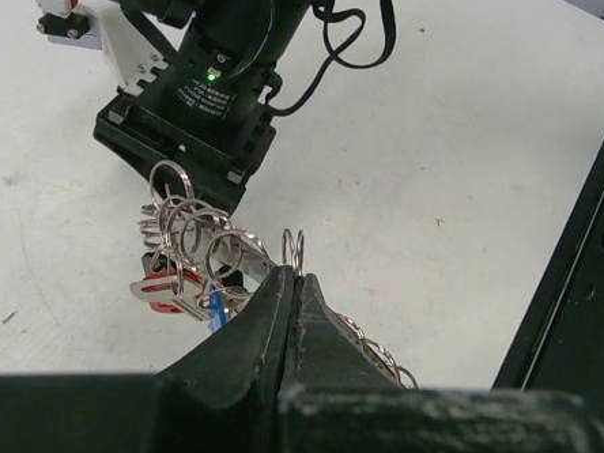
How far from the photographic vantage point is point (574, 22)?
0.677 m

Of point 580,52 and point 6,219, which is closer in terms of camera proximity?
point 6,219

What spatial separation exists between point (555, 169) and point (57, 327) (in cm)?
49.4

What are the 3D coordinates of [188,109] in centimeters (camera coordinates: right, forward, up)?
(-6.9, 32.6, 7.1)

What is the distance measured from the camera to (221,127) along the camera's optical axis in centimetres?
33.4

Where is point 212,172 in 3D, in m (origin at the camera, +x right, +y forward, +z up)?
(-0.057, 0.343, 0.035)

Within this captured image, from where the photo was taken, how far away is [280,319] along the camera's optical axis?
0.105 meters

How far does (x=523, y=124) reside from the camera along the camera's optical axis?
22.77 inches

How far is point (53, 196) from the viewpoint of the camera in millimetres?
470

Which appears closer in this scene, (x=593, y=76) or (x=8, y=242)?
(x=8, y=242)

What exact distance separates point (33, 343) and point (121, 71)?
22.4cm

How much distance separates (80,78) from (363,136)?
291 millimetres

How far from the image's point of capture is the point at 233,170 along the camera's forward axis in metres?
0.343

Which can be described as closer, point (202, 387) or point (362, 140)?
point (202, 387)

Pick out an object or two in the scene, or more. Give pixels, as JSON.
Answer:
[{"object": "keyring", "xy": [189, 230]}]

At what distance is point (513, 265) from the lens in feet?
1.608

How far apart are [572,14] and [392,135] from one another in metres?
0.346

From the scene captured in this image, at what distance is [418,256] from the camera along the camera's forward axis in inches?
19.02
